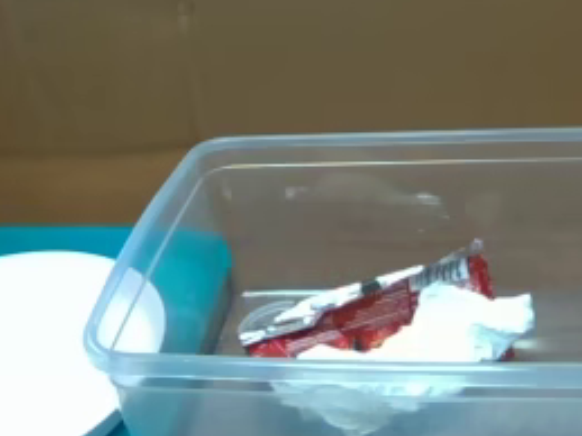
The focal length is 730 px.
Measured in 3D, the distance from pixel <540, 210> to pixel <270, 93> is 290 millimeters.
Measured in 3D, the distance from pixel <529, 75> to pixel <455, 344> is 315 millimeters.
Measured in 3D, the distance from pixel <25, 70> to pixel <389, 1> is 319 millimeters.
For pixel <270, 93> versus pixel <540, 210>, the deeper object is pixel <270, 93>.
Seen from the camera, pixel <25, 70> lies at a depth of 633 millimeters.
Depth comparison of pixel <340, 250> and pixel <389, 1>: the farther is pixel <389, 1>.
